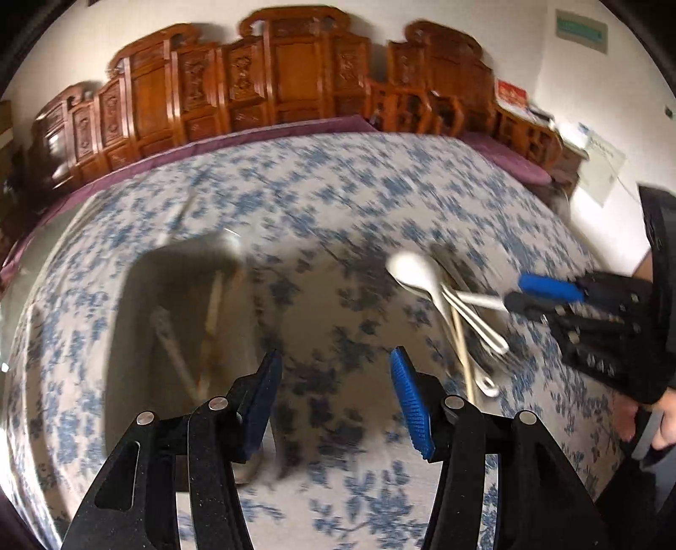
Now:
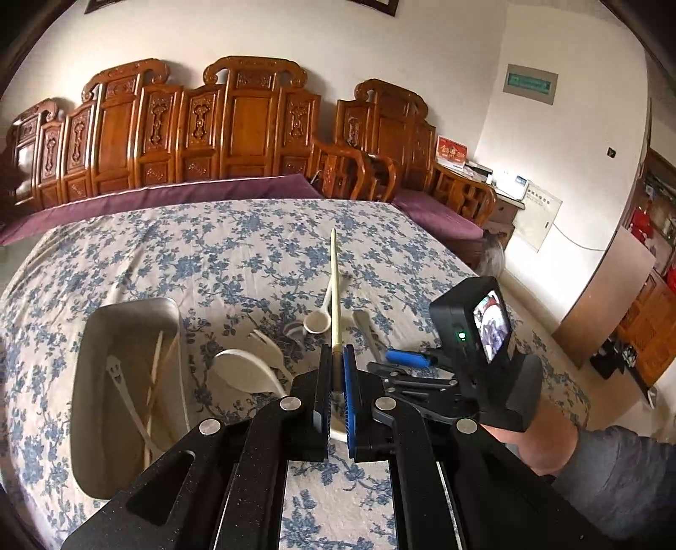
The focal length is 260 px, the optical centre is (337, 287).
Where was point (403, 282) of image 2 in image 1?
[490, 218]
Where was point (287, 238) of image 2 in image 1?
[360, 170]
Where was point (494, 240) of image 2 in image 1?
[560, 188]
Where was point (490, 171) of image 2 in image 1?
[552, 117]
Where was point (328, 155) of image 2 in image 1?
[386, 94]
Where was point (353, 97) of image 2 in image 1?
[403, 39]
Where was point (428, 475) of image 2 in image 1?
on the gripper
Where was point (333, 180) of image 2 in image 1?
[395, 118]
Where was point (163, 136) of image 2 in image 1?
[205, 92]
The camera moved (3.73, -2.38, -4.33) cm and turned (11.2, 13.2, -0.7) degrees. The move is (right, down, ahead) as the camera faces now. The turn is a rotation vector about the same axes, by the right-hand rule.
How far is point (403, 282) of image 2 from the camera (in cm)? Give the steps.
Match in image 1: (490, 218)
Lens distortion: too large to triangulate
Depth by eye ≈ 45.0 cm
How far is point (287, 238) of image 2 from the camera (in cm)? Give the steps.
Match in image 1: (360, 170)
Lens distortion: too large to triangulate
Depth by eye ≈ 49.2 cm
